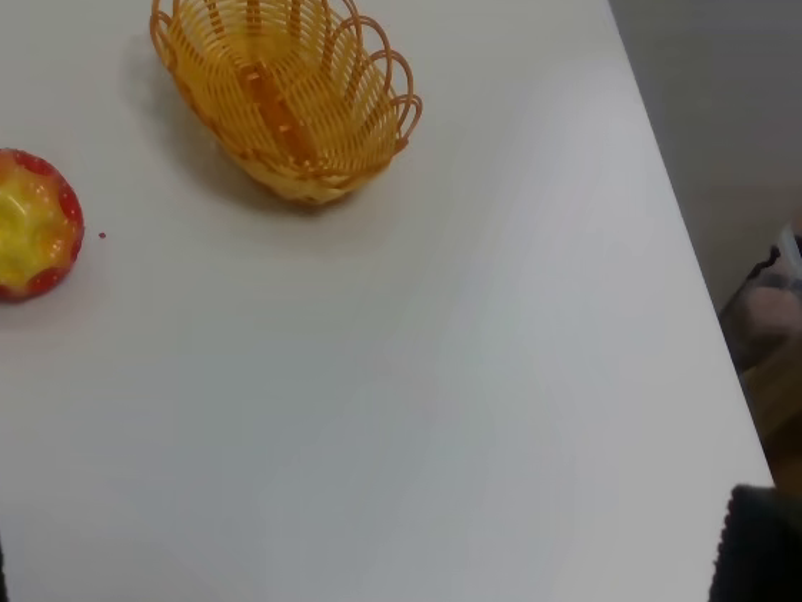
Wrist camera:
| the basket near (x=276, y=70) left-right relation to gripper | left |
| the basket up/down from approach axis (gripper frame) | 1.7 cm up |
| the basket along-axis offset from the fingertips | 43.8 cm |
